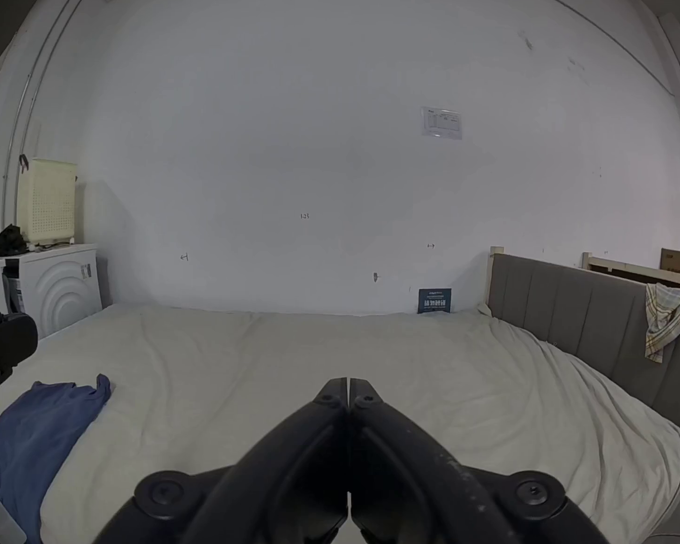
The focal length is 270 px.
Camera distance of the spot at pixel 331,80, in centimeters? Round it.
110 centimeters
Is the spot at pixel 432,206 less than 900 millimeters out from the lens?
nope
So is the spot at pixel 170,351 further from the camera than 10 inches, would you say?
yep
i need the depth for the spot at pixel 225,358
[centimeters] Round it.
75 centimeters
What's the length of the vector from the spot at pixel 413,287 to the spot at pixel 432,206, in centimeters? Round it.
41 centimeters
